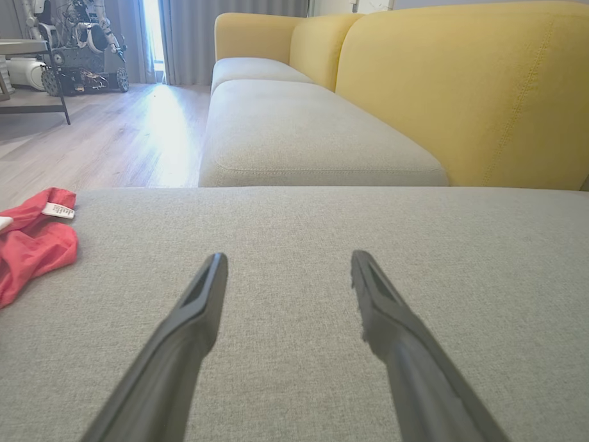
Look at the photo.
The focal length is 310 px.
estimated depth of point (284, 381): 0.2 metres
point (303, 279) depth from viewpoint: 0.3 metres
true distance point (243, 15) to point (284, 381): 3.0 metres
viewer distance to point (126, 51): 3.2 metres
